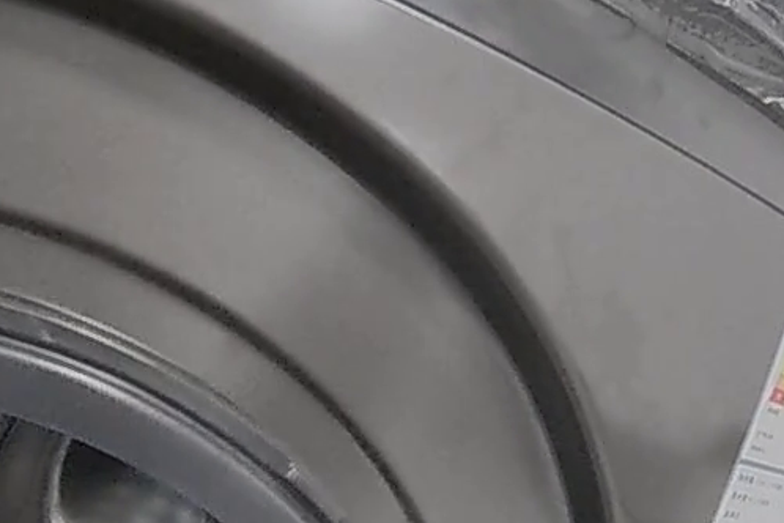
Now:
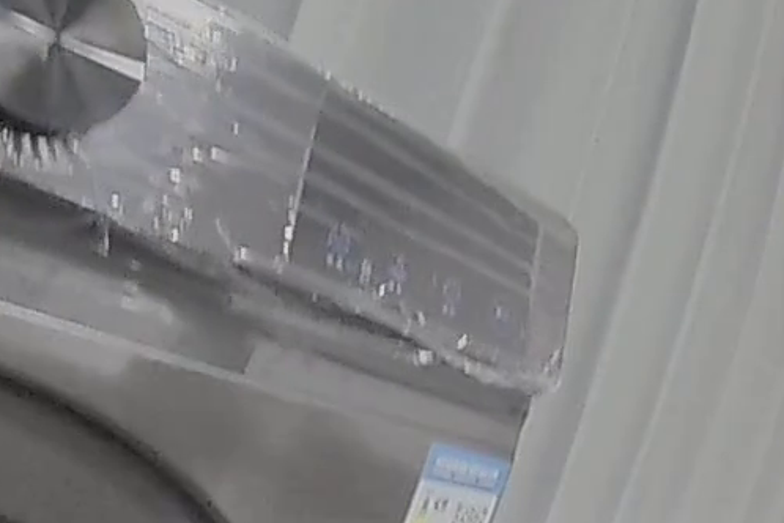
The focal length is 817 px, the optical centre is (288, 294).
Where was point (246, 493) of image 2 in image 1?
[570, 284]
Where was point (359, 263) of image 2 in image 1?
out of view
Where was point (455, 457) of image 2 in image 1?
out of view
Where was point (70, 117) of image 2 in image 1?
out of view
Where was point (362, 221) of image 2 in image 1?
out of view
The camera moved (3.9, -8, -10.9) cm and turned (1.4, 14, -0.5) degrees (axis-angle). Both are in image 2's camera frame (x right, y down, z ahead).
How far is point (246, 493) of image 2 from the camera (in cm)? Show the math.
Match in image 1: (570, 284)
Lens distortion: too large to triangulate
Depth ≈ 33.4 cm
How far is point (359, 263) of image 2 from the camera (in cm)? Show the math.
Match in image 1: out of view, so can't triangulate
Depth ≈ 33.8 cm
